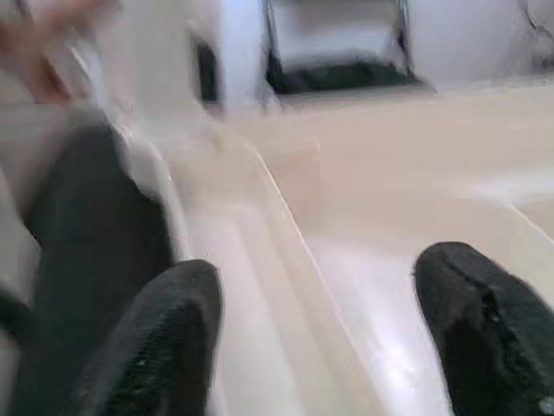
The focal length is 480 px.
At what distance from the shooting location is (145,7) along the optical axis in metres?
0.253

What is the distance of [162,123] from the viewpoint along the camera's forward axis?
0.291 metres

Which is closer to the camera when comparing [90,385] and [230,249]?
[90,385]

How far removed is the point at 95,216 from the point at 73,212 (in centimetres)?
1.4

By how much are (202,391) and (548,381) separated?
5.3 centimetres

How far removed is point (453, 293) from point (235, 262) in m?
0.161

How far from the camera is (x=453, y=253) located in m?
0.092

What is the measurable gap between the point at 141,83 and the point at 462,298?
0.795 feet

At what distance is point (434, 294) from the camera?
9.2 cm

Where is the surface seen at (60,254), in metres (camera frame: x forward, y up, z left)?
(0.266, -0.026, 0.120)

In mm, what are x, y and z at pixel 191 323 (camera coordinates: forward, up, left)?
(78, -19, 14)

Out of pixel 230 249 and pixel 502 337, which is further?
pixel 230 249

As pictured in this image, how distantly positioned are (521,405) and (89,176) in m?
0.310

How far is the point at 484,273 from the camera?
0.079m

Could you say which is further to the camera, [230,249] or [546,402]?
[230,249]

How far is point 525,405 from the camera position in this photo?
0.207 feet

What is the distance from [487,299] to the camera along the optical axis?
71mm

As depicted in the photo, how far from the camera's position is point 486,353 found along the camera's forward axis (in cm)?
7.0

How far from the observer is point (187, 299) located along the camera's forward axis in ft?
0.261

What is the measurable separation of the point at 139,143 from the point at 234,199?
0.236ft

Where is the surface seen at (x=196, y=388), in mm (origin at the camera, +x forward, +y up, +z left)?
(78, -29, 13)
